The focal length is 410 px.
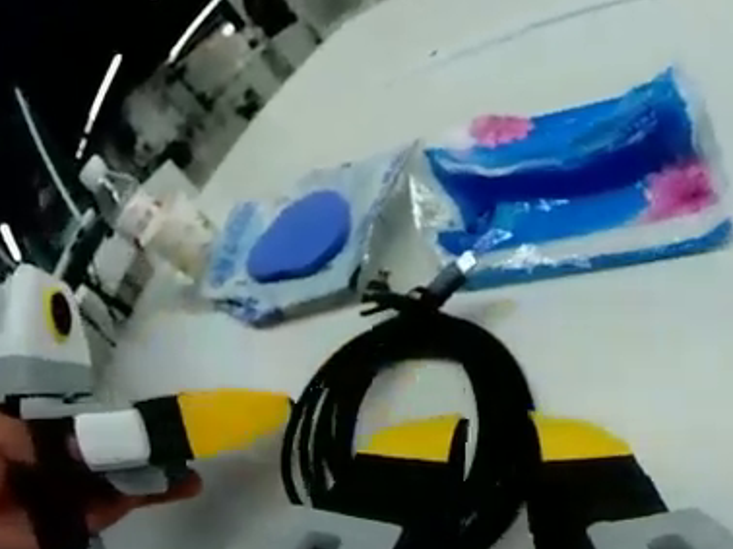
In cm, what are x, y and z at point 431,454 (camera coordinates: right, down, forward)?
(1.3, 4.2, 8.8)

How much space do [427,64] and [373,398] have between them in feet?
1.106

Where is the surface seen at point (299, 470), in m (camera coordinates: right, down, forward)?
(-0.037, 0.094, 0.182)

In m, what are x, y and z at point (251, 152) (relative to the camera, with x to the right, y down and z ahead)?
(-0.193, -0.185, 0.624)

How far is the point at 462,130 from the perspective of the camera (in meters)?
0.256

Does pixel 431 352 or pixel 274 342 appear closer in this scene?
pixel 431 352

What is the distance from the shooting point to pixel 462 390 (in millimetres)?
152

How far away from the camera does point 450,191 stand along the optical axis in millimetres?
190

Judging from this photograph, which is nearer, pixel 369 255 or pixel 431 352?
pixel 431 352

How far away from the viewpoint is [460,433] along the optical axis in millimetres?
97

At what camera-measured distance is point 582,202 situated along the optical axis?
15.3 centimetres

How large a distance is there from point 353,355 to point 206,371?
172mm

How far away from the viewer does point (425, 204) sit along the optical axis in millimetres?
193

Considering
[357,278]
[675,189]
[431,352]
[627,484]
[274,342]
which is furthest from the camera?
[274,342]

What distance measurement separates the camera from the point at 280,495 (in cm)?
18.4

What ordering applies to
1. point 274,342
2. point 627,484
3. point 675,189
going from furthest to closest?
point 274,342
point 675,189
point 627,484

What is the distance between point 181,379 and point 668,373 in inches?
13.72

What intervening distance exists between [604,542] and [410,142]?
0.282 meters

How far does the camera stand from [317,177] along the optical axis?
0.329 metres

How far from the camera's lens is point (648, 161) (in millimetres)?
132

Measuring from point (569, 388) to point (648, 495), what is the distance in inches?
2.59

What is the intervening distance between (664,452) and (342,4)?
2.895 meters

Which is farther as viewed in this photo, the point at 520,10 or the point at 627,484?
the point at 520,10
